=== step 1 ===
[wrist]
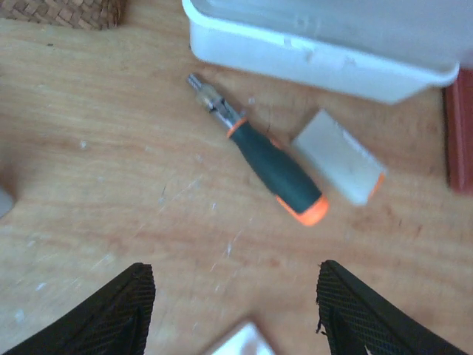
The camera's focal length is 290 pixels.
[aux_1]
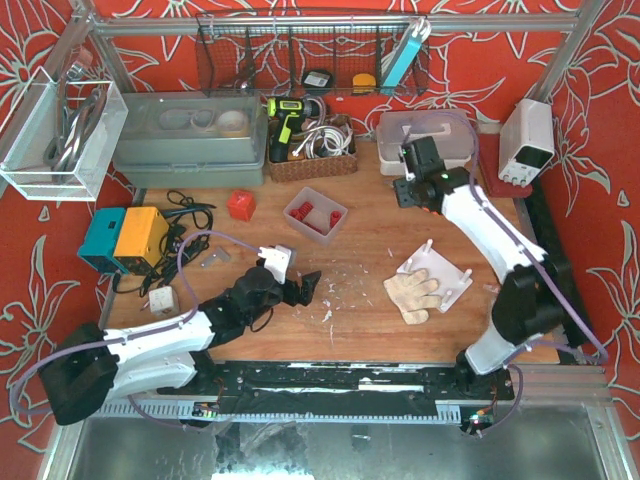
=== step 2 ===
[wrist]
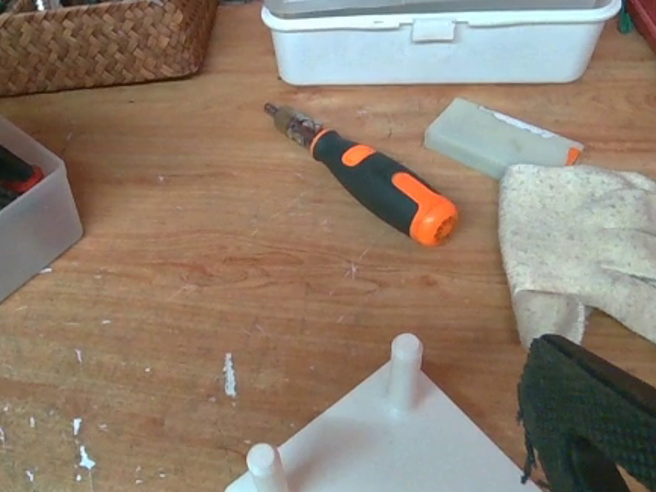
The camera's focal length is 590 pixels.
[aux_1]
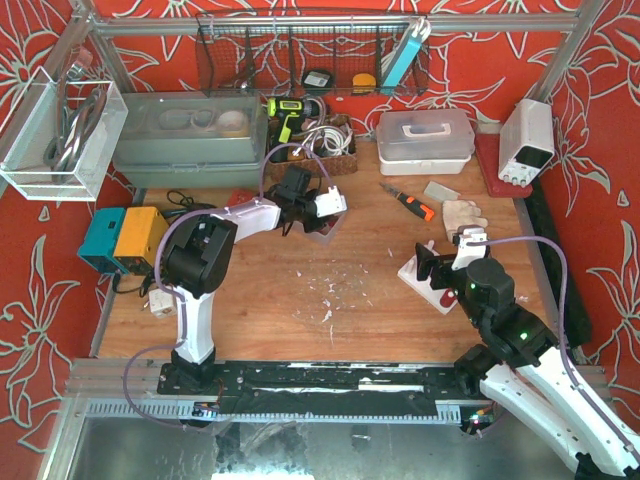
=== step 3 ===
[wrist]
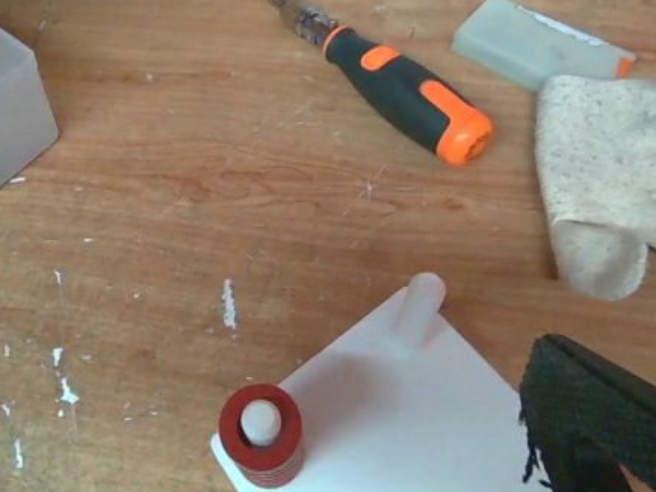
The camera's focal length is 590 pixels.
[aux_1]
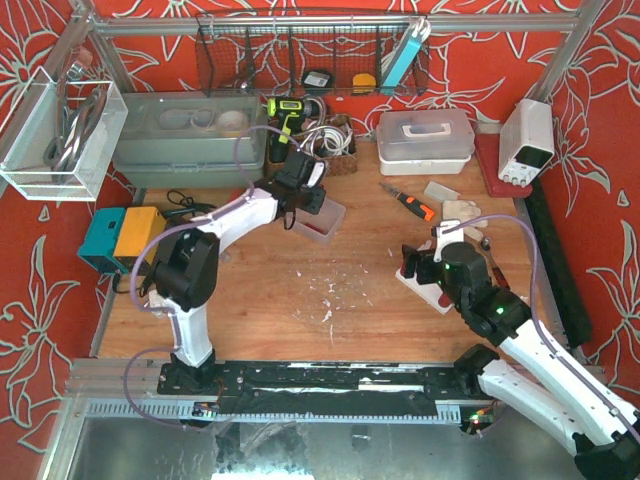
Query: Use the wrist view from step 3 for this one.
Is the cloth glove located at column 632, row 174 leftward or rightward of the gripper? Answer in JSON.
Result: {"estimate": "right"}
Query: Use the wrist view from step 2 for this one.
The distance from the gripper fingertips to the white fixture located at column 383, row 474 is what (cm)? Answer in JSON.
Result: {"estimate_cm": 22.6}
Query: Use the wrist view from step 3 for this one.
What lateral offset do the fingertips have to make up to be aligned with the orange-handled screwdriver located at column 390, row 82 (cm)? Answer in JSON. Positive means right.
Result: {"right_cm": 8.1}
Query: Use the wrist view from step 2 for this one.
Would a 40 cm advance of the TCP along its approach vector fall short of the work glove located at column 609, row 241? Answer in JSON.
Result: {"estimate": false}
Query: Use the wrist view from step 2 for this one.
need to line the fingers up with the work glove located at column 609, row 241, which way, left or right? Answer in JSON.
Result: {"estimate": "right"}
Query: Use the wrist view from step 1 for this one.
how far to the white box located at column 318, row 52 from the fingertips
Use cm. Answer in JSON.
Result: {"estimate_cm": 22.5}
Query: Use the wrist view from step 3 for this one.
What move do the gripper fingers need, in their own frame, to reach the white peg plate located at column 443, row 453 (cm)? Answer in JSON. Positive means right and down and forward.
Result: {"right_cm": 8.1, "down_cm": 14.4, "forward_cm": 9.2}
